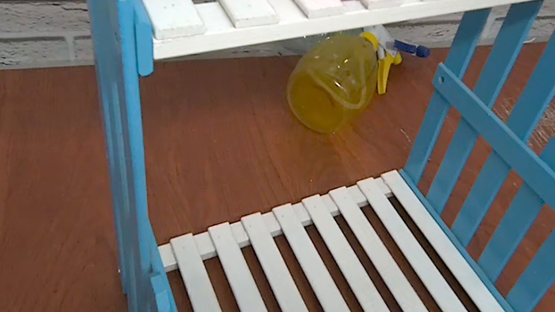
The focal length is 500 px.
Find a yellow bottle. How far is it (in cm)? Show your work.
Pixel: (331, 95)
Opposite edges: (305, 54), (369, 105)
Size in the image = sqrt((369 - 305)^2 + (105 - 54)^2) = 82 px
Actual size: about 8.8 cm
Depth = focal length * actual size / size in the image = 500 * 8.8 / 82 = 53.7 cm
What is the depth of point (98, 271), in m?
0.417
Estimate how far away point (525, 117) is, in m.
0.379
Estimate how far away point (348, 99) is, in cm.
55.0
